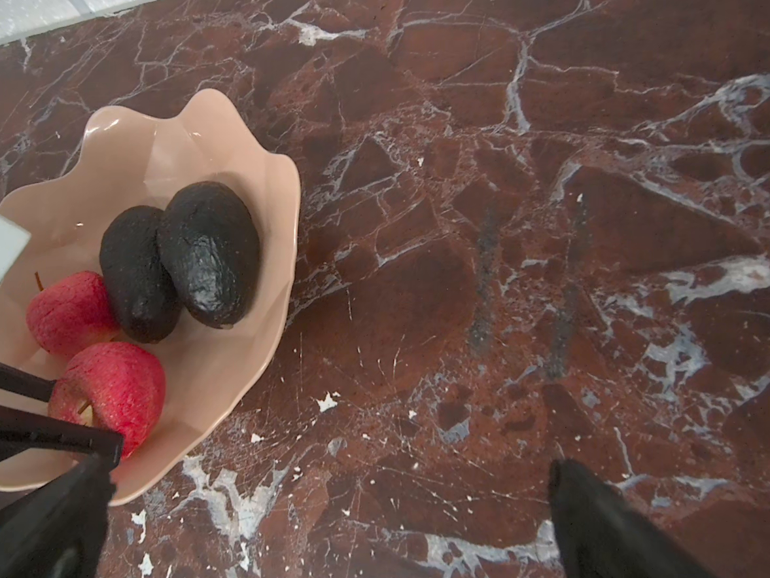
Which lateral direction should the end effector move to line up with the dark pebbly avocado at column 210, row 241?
left
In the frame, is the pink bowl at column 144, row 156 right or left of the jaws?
left
